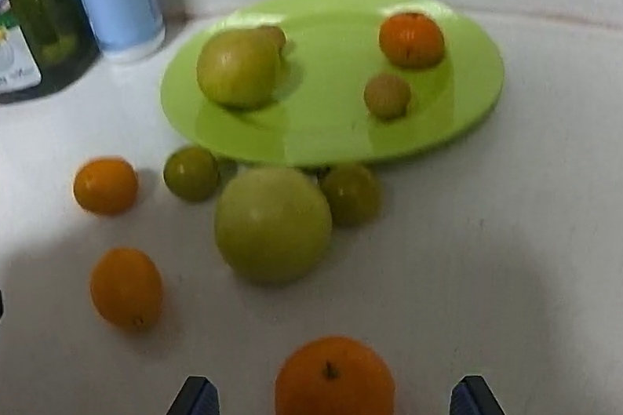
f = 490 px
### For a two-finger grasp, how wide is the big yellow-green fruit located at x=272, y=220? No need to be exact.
Somewhere near 5 cm.

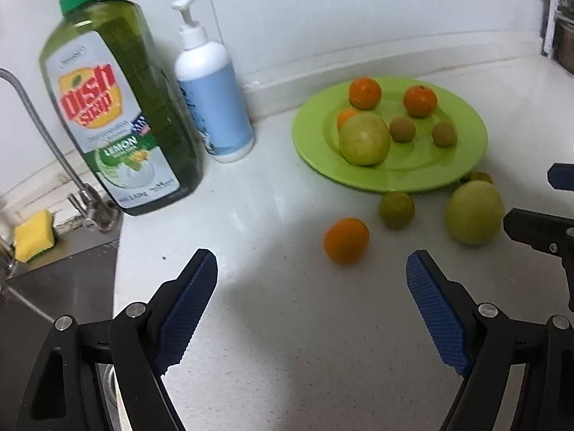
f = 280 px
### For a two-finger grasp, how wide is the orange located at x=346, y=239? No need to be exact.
Somewhere near 3 cm.

